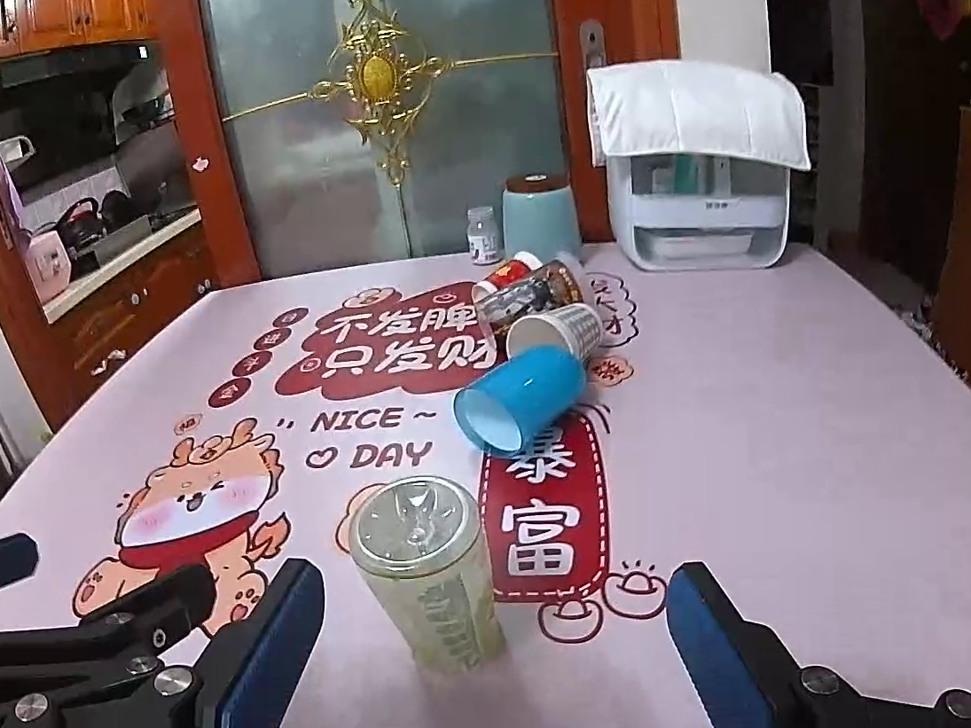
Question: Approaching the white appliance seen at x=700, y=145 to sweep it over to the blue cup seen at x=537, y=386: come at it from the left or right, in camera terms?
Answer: right

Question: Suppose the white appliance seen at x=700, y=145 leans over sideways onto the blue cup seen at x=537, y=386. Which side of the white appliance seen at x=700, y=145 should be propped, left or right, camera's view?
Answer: left

